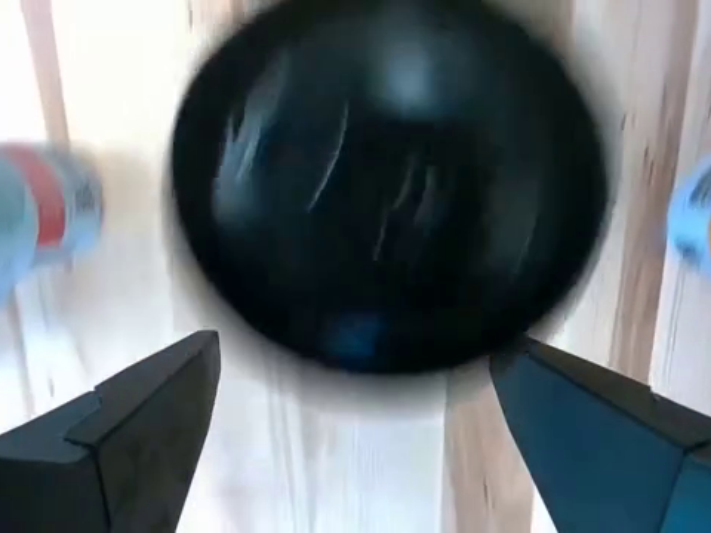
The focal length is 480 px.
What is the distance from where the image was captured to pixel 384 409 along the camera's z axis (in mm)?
236

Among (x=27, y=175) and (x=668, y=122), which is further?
(x=668, y=122)

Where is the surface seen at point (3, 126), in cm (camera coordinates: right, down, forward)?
(-17.0, -6.8, 21.8)

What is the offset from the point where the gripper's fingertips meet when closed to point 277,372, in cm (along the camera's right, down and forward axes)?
(-4.0, 3.3, 12.6)

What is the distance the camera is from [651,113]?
198 mm

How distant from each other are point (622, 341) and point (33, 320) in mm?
289

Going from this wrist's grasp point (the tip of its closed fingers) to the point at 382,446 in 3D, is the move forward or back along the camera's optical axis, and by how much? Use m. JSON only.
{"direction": "forward", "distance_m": 0.130}

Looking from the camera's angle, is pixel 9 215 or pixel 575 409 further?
pixel 9 215

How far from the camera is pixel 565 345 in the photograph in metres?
0.222

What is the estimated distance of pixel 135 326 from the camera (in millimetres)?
236

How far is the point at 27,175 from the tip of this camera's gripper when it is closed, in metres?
0.154

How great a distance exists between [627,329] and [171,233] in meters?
0.211

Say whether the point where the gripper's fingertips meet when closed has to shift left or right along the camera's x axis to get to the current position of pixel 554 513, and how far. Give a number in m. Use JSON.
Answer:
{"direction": "right", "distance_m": 0.034}

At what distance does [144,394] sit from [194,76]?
6.98 inches

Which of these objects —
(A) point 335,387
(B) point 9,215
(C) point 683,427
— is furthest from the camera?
(A) point 335,387

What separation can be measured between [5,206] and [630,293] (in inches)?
9.86

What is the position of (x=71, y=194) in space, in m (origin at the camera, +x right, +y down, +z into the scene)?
(-0.122, -0.031, 0.197)

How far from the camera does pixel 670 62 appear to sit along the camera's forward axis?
193 mm

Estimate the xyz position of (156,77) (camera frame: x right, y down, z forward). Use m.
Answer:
(-0.089, -0.085, 0.208)

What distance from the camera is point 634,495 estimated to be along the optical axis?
6.9cm

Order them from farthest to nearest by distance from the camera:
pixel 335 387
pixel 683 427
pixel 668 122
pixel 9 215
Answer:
1. pixel 335 387
2. pixel 668 122
3. pixel 9 215
4. pixel 683 427

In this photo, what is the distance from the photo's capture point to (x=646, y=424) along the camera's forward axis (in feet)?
0.221

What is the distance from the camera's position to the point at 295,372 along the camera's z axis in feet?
0.770

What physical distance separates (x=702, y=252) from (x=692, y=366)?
0.067 m

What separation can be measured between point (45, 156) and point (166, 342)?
103mm

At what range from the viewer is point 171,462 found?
0.255ft

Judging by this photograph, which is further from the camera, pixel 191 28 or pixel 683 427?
pixel 191 28
